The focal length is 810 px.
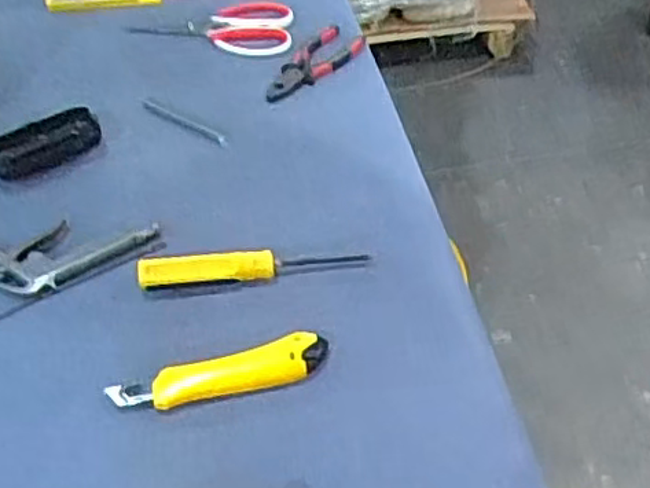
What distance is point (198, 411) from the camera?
613mm

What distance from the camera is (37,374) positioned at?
0.643 m

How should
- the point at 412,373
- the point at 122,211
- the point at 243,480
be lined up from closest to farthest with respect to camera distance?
1. the point at 243,480
2. the point at 412,373
3. the point at 122,211

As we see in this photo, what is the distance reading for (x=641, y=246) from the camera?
66.44 inches

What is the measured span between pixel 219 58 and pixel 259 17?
0.083 metres

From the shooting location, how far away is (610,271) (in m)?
1.649

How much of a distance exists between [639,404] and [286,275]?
100.3cm

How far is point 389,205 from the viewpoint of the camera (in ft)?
2.581

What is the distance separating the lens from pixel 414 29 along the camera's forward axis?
6.989 ft

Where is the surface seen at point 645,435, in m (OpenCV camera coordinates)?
(0.565, 0.337, 1.403)

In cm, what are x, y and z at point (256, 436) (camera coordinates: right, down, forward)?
(-5.0, 14.1, 58.7)

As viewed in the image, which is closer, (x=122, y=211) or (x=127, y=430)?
(x=127, y=430)

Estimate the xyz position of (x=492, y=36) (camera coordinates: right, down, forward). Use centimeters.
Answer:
(44.3, -54.7, 214.2)

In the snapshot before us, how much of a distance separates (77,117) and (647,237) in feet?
4.175

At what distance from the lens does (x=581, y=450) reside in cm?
138.7

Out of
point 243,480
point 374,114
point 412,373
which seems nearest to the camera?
point 243,480

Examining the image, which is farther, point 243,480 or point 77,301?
point 77,301

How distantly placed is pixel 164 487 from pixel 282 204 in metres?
0.284

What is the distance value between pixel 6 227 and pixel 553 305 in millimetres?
1148

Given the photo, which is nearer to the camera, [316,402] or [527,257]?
[316,402]

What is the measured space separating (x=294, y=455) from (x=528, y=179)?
4.666ft

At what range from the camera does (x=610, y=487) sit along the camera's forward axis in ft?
4.422

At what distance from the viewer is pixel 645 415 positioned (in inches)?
56.27
